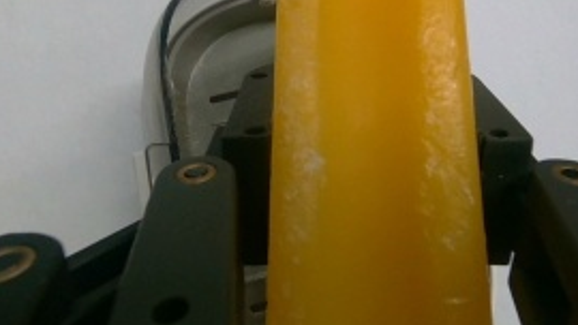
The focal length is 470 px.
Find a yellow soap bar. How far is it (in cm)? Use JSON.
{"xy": [379, 300], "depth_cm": 6.8}
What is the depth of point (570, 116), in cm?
22.3
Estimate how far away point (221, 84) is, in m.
0.151
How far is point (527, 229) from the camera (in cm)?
7.8
